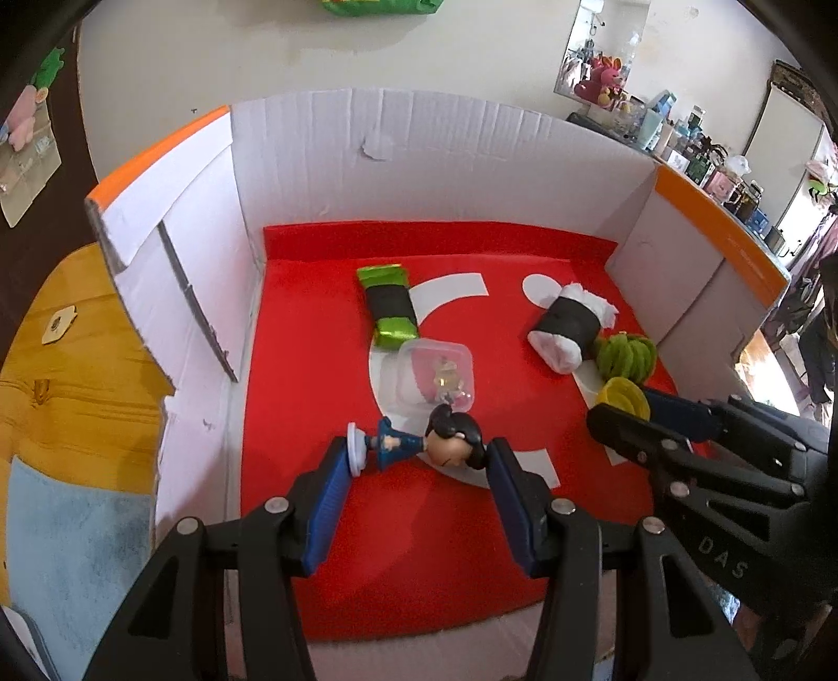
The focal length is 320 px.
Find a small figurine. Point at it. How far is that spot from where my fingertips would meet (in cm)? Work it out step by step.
Where the fingertips would meet: at (419, 447), depth ≈ 13.1 cm
Small figurine: at (452, 440), depth ≈ 10.9 cm
Ahead = object depth - fingertip depth = 10.9 - 13.1 = -2.2 cm
Right of the fingertips ≈ 1.1 cm
Down from the fingertips ≈ -0.8 cm
Straight-line distance = √(ahead² + right² + down²) = √((-2.2)² + 1.1² + (-0.8)²) = 2.6 cm
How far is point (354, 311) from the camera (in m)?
0.169
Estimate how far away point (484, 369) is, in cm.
16.0
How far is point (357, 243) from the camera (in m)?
0.183
